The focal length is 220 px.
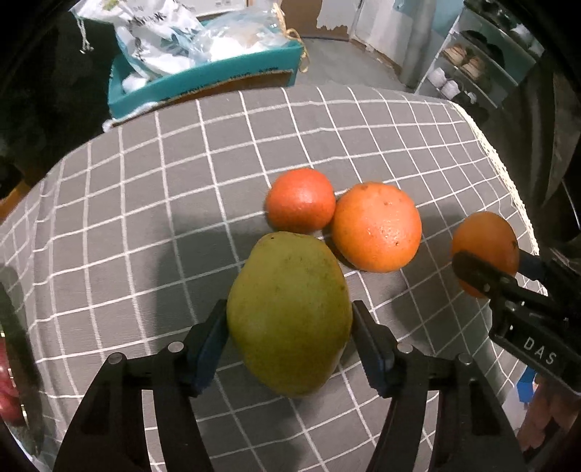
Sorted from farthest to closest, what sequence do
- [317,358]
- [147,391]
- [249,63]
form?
[249,63]
[147,391]
[317,358]

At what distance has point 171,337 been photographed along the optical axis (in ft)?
0.413

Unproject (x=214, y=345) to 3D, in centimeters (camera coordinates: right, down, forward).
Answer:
(-3.1, 4.2, 8.2)

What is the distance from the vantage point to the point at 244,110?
0.174 meters

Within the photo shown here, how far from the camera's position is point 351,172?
0.189 m

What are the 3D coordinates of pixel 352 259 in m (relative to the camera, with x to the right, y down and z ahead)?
(0.040, 0.009, 0.138)

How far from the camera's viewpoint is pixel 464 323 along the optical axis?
0.155m

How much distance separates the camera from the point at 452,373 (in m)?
0.056

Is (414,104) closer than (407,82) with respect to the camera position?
Yes

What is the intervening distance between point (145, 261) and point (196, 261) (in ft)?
0.133

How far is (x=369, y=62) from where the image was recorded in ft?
3.299

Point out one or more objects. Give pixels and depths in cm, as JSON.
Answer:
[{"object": "green-yellow mango", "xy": [287, 283], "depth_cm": 8.6}, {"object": "teal box", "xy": [203, 84], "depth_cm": 27.2}, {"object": "small reddish tangerine", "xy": [300, 200], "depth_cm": 12.9}, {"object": "grey checked tablecloth", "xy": [145, 217], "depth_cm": 14.6}]

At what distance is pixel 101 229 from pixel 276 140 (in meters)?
0.169

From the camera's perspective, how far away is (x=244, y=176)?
17.1 centimetres

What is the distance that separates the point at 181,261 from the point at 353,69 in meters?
1.334

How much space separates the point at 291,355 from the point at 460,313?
0.599ft

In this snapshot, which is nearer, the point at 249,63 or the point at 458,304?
the point at 458,304

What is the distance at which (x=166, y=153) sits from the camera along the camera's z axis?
0.160 m
